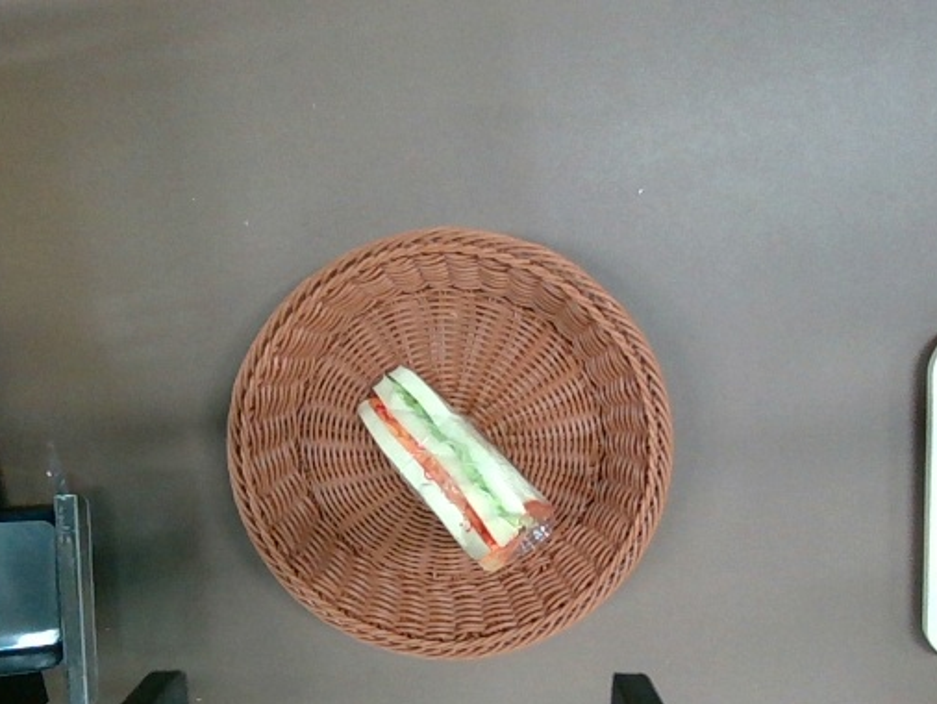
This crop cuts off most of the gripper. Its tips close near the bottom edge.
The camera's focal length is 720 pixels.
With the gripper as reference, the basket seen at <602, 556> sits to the right.
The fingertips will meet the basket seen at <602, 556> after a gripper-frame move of 11.4 cm to the right, 7.4 cm down and 32.9 cm forward.
